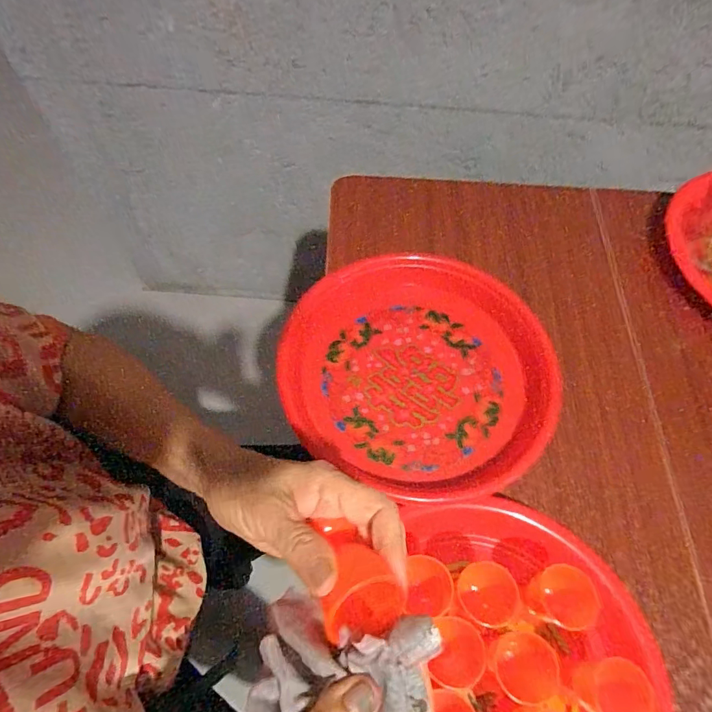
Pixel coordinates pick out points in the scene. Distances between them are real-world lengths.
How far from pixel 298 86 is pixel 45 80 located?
1.257ft

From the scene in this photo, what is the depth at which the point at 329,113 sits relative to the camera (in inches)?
28.78

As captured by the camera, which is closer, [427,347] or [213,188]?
[427,347]

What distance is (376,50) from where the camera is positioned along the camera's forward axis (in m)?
0.658

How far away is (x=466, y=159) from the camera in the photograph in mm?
790

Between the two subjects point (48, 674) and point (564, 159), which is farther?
point (564, 159)

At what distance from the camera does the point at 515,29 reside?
2.077ft

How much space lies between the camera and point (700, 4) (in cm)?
60.9

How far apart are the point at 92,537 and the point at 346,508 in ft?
0.569

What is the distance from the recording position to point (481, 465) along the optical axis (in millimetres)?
399

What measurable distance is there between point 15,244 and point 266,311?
1.777ft

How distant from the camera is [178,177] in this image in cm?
84.4

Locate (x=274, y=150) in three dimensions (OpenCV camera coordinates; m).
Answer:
(-0.140, -0.340, 0.792)

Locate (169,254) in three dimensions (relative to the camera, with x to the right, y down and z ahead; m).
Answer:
(-0.418, -0.219, 1.013)

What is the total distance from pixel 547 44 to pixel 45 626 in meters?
0.820

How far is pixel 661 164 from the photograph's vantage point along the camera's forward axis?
80.3cm

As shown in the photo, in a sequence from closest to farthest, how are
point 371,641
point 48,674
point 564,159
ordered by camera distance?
point 371,641 < point 48,674 < point 564,159

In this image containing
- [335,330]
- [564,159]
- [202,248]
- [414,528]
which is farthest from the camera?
[202,248]

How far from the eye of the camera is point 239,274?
1061mm

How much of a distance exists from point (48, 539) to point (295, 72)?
2.216ft

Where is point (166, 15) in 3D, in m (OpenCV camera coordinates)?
(-0.248, -0.437, 0.623)

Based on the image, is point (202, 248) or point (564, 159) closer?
point (564, 159)

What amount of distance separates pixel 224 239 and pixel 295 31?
434mm
